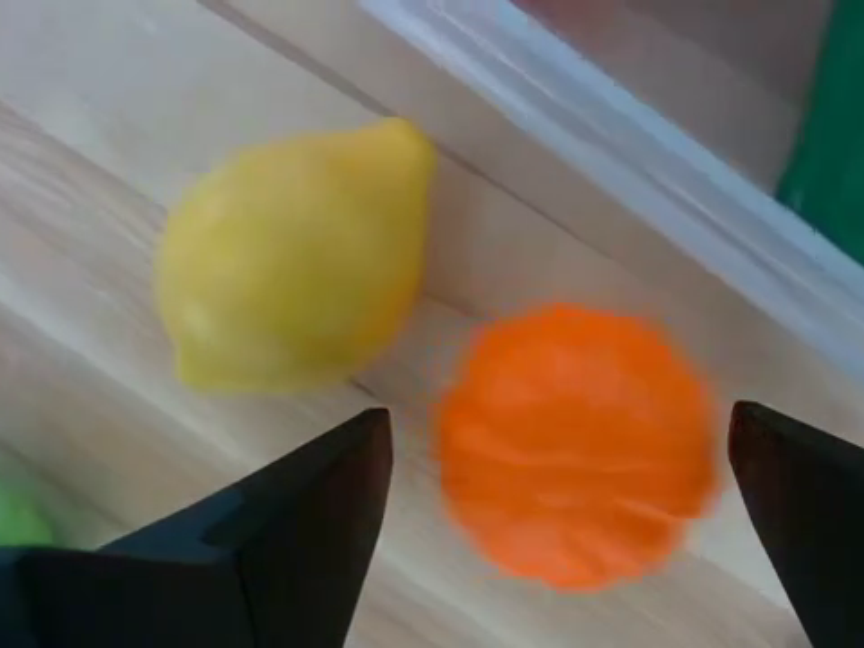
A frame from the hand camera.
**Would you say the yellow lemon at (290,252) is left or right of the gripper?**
For the yellow lemon at (290,252), it's left.

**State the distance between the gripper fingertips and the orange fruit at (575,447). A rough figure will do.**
The fingertips are 2 cm from the orange fruit at (575,447).

